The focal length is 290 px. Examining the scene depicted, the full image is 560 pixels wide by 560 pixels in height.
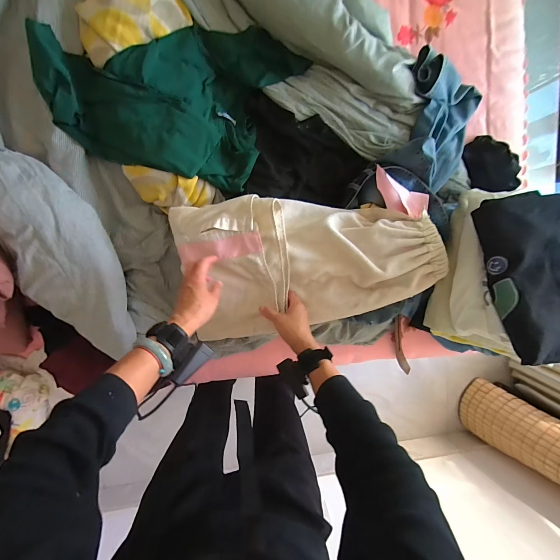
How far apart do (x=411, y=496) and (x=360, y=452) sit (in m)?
0.071

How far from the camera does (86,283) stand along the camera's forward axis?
55.1cm

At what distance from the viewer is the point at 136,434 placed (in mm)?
1216

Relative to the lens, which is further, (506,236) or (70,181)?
(70,181)

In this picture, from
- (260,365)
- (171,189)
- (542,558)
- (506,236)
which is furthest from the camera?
(542,558)

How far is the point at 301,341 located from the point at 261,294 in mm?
139

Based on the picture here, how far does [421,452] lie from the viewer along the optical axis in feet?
3.887

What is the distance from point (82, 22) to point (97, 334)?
0.593 m

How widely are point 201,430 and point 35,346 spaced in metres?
0.438

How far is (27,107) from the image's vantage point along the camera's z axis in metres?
0.583

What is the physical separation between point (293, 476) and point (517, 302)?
1.632 ft

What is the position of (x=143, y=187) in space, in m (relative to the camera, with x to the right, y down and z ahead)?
(-0.278, -0.188, 0.583)

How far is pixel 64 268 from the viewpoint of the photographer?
0.542 metres

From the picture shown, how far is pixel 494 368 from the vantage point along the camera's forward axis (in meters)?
1.369

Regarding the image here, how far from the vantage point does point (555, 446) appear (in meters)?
1.001

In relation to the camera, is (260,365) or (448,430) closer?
(260,365)

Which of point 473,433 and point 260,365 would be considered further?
point 473,433

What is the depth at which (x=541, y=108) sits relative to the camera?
1349mm

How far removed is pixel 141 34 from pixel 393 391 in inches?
55.16

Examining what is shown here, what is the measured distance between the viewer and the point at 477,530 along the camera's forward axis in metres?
0.940

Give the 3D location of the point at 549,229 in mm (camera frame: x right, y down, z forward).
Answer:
(471, -89, 501)

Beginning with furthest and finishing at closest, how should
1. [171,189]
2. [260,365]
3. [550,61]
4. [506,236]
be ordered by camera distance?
[550,61] > [260,365] > [171,189] > [506,236]

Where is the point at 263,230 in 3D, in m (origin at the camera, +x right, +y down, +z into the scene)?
(-0.031, -0.094, 0.538)
